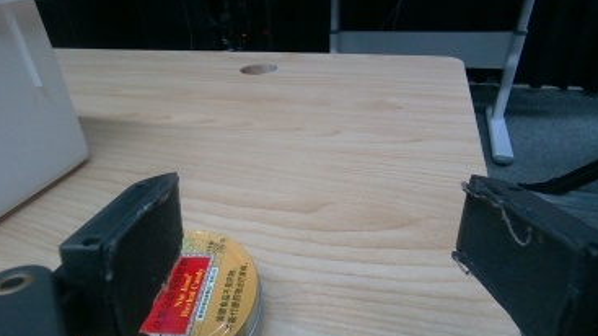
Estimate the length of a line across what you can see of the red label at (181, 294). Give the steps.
Actual span ≈ 3.5 cm
Edges: (162, 333), (202, 256)
Apparent span = √((202 − 162)² + (333 − 256)²) = 87 px
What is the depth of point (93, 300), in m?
0.065
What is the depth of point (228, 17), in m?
1.899
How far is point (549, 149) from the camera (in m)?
1.358
